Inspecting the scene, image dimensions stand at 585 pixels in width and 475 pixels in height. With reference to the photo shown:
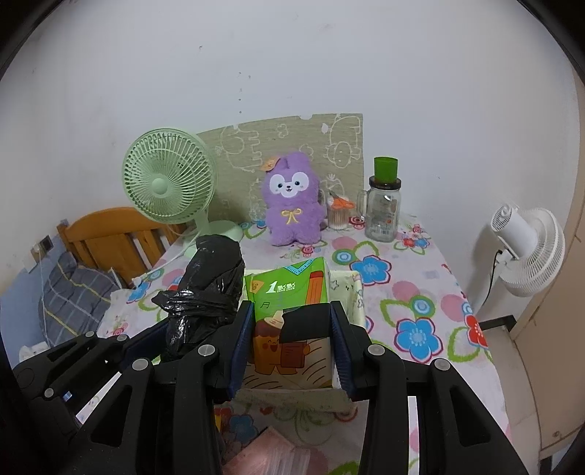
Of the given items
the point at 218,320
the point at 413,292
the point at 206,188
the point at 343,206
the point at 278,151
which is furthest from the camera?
the point at 278,151

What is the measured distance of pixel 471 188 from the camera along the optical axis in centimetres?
49.6

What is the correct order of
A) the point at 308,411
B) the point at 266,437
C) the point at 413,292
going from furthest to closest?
the point at 413,292, the point at 308,411, the point at 266,437

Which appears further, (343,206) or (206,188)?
(343,206)

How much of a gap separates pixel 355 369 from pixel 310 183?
1.532ft

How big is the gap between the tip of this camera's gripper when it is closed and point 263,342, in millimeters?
33

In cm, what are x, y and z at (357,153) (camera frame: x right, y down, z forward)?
(16.8, -24.4, 51.2)

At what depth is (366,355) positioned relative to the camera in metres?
0.07

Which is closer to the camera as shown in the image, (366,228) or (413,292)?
(413,292)

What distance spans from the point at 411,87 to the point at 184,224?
30.56 inches

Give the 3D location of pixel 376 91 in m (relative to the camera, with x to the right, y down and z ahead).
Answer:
(0.204, -0.380, 0.414)

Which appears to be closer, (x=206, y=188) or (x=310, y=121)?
(x=206, y=188)

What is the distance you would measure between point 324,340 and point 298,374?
0.064 feet

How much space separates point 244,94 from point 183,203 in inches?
12.34

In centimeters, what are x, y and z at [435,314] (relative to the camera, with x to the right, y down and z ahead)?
(23.5, 10.4, 30.1)

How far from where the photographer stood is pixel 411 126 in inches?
17.58

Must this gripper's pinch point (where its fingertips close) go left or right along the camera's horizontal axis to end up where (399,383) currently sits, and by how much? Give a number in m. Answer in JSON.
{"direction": "right", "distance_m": 0.034}

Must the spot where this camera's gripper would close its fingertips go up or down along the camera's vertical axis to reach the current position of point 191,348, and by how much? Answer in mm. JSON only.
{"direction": "down", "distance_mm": 19}

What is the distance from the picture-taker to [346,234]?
0.53 metres

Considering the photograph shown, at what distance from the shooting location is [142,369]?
0.06 m

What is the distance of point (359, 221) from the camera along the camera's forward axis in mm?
573

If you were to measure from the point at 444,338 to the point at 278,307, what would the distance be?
299 mm

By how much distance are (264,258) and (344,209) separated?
0.720 ft

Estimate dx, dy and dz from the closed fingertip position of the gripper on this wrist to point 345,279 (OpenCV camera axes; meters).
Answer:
(0.069, 0.001, 0.151)

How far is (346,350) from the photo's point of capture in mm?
78

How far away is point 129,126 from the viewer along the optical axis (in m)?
0.50

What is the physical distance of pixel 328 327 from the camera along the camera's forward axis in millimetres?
97
